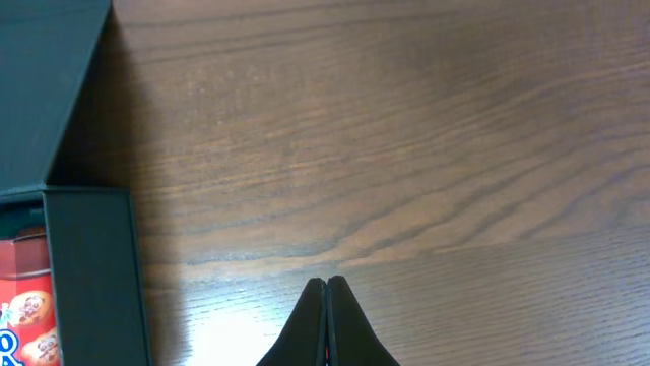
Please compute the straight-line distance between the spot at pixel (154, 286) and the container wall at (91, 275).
61 millimeters
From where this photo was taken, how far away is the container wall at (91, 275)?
222 millimeters
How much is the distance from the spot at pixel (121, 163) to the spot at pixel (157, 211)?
53 millimeters
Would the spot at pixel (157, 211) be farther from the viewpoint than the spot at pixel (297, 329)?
yes
